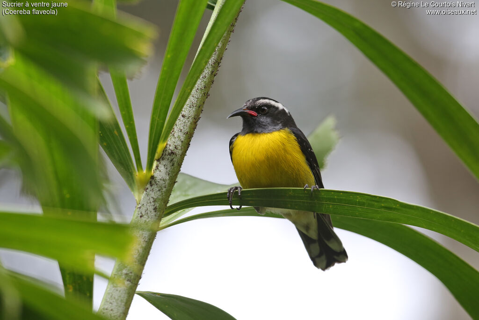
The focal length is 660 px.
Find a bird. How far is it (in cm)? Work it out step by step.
Pixel: (283, 168)
Endpoints: (245, 102), (332, 265)
Size in pixels = sqrt((332 - 245)**2 + (265 - 102)**2) = 185 px
True size ~ 9.3 cm
Distance from the camera = focal length * true size / size in pixels = 660 * 9.3 / 185 = 33.2 cm
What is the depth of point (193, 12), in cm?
20.7
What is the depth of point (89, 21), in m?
0.144
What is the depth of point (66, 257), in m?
0.150
